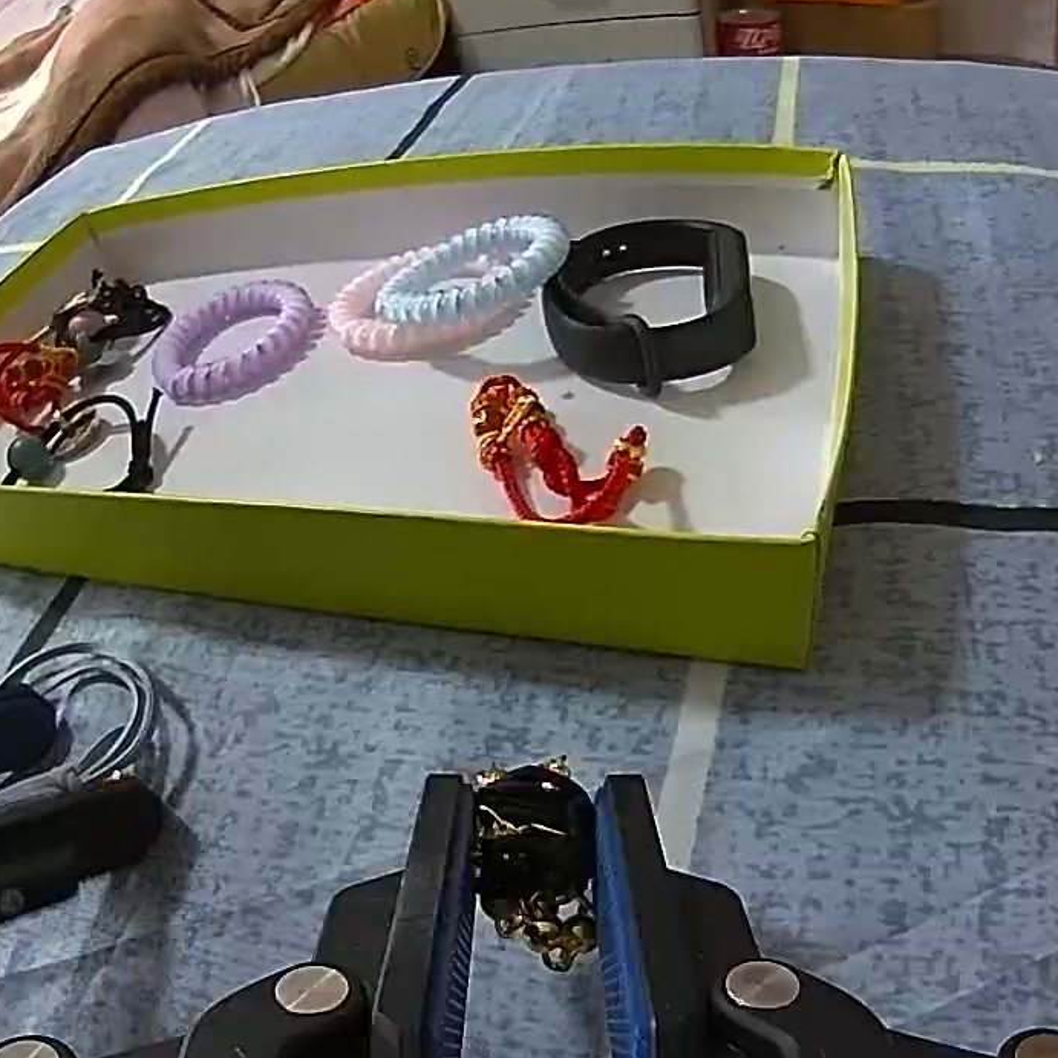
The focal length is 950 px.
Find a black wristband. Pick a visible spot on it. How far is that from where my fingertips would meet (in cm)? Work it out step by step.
Where the fingertips would meet: pixel (533, 830), depth ≈ 12.9 cm
Black wristband: pixel (637, 354), depth ≈ 21.0 cm
Ahead = object depth - fingertip depth = 21.0 - 12.9 = 8.1 cm
Right of the fingertips ≈ 2.5 cm
Down from the fingertips ≈ -8.6 cm
Total distance = sqrt(ahead^2 + right^2 + down^2) = sqrt(8.1^2 + 2.5^2 + (-8.6)^2) = 12.1 cm
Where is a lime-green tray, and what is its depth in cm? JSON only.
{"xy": [705, 596], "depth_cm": 15.3}
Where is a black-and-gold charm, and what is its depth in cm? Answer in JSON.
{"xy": [535, 830], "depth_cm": 11.5}
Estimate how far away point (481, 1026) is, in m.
0.130
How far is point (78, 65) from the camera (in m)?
0.766
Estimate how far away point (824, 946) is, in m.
0.128
